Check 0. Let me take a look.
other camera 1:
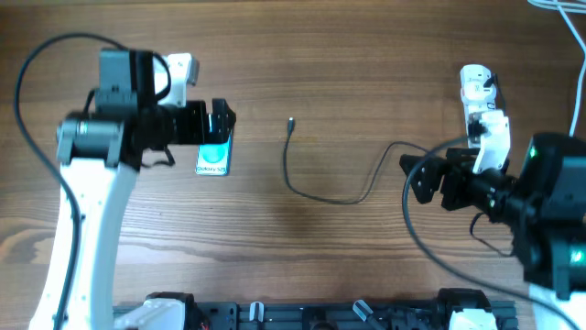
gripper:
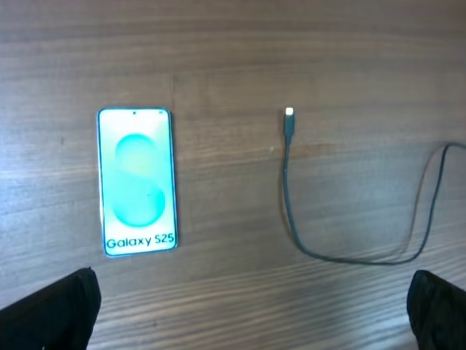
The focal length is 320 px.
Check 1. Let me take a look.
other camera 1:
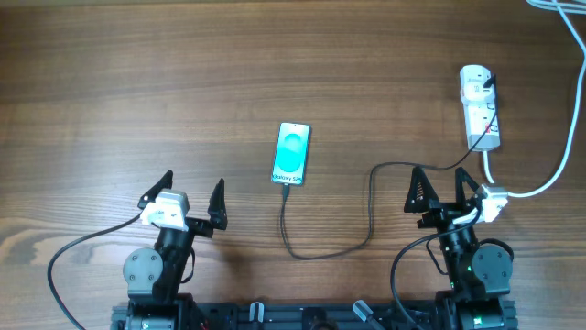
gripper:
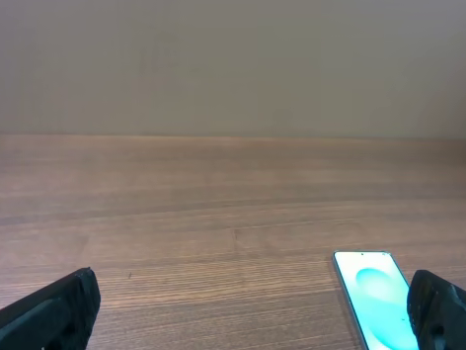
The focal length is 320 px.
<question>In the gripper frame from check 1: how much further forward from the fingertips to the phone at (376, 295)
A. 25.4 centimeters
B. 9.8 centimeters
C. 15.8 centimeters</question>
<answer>C</answer>
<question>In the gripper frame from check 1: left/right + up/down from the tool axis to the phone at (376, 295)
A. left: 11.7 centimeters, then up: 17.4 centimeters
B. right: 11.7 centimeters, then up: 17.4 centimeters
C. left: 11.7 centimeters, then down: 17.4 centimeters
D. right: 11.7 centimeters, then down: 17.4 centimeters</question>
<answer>D</answer>
